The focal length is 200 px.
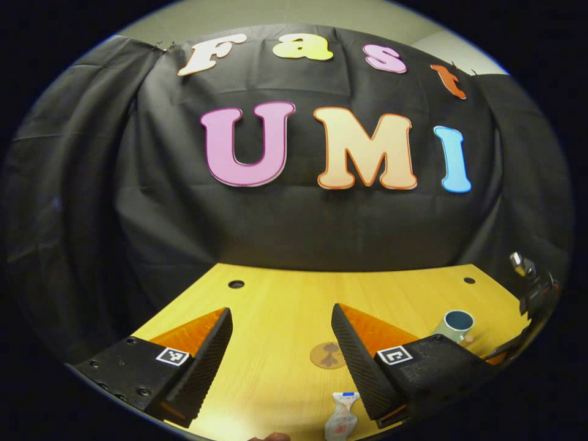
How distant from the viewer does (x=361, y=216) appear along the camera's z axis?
618 mm

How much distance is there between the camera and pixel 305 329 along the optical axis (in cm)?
38.8

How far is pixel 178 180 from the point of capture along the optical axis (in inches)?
22.94

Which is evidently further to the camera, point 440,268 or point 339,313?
point 440,268

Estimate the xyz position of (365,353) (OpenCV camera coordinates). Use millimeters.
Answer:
(39, 78, 75)

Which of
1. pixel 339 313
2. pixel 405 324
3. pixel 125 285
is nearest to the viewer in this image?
pixel 339 313

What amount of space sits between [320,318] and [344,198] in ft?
1.336

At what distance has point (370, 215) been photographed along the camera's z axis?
616 millimetres

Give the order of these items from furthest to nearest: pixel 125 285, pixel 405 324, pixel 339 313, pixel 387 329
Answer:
pixel 125 285, pixel 405 324, pixel 339 313, pixel 387 329

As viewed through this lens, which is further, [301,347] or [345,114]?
[345,114]

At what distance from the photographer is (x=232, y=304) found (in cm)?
46.9

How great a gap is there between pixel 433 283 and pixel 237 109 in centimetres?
96.1

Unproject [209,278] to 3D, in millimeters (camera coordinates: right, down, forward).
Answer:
(-283, 225, 592)

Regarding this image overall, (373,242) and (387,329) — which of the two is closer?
(387,329)

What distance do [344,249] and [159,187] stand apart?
27.91 inches

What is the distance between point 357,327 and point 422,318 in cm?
45.6

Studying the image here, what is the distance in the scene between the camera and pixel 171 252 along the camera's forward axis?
641 millimetres

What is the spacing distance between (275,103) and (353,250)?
614 mm

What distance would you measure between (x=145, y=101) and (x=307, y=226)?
89.3 centimetres

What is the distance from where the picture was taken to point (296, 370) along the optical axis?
0.851 ft

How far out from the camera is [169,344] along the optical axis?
0.072 m

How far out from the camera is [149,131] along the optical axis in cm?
52.4

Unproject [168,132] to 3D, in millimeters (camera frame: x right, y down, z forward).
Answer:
(-447, -366, 533)
